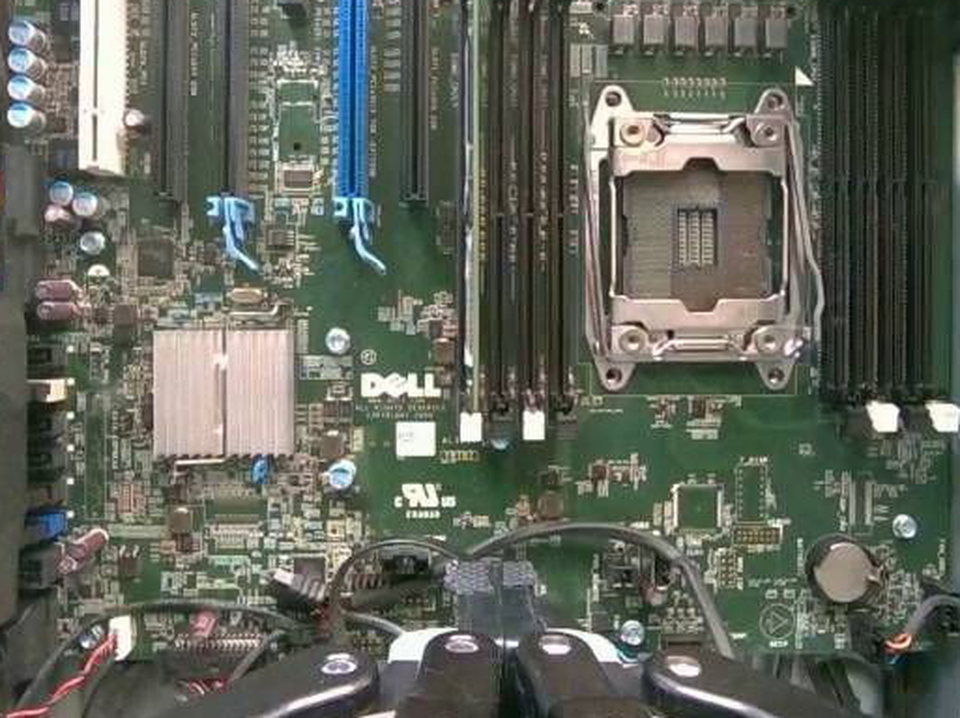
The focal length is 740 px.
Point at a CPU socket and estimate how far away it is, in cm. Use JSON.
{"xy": [697, 244], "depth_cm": 25.1}
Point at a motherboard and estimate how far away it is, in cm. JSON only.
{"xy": [498, 193], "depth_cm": 24.7}
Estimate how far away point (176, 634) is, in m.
0.246
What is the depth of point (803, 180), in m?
0.254
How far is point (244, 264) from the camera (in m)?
0.249
